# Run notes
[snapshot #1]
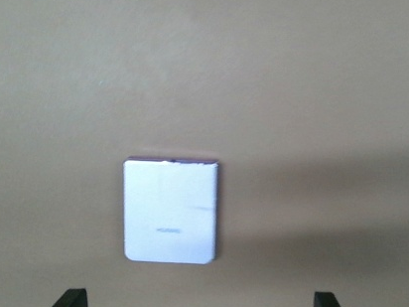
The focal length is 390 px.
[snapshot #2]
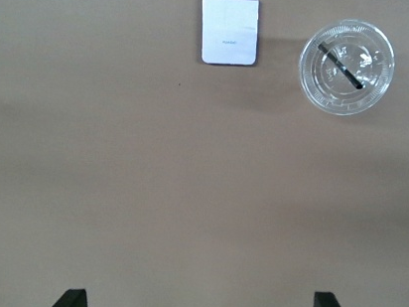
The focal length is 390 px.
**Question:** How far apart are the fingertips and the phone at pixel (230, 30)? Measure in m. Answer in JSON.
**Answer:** {"answer_m": 0.429}

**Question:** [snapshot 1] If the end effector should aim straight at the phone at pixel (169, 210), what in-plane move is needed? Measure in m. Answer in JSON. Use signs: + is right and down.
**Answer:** {"right_m": -0.037, "down_m": -0.002}

